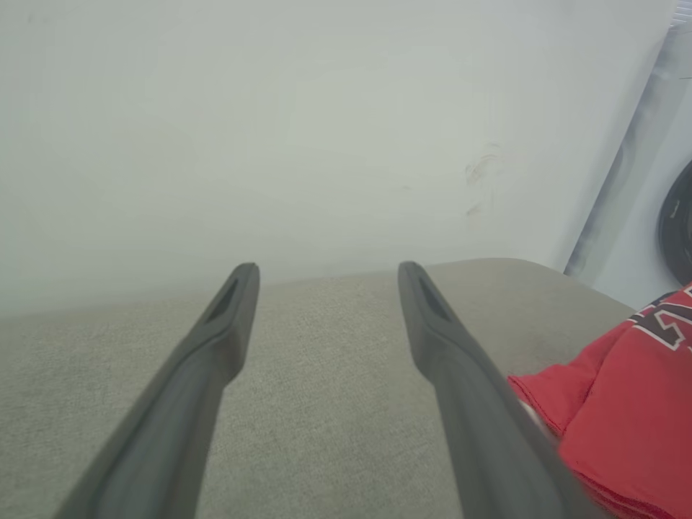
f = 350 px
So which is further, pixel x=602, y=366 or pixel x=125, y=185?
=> Pixel x=125, y=185.
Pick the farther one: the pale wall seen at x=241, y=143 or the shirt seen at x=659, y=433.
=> The pale wall.
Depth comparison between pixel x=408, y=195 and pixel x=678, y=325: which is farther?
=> Pixel x=408, y=195.
